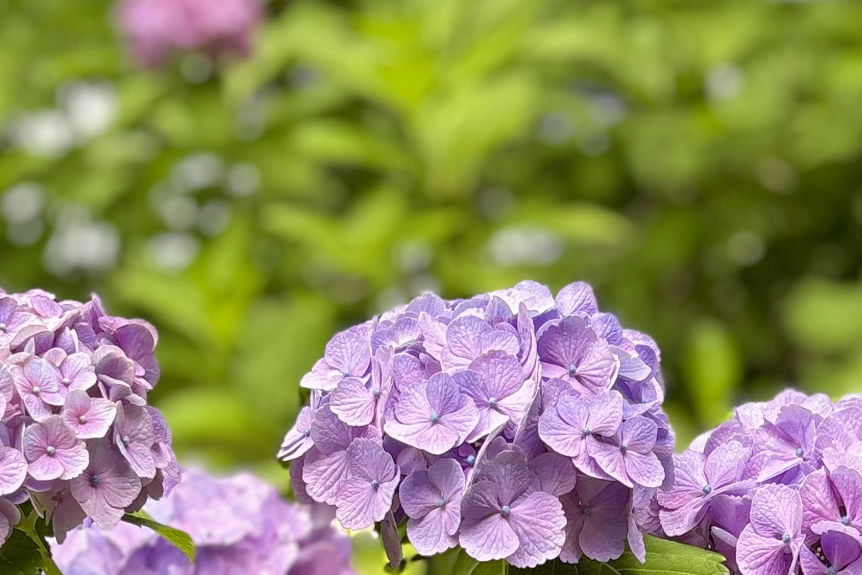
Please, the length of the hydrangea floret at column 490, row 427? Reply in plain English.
Approximately 142 millimetres.

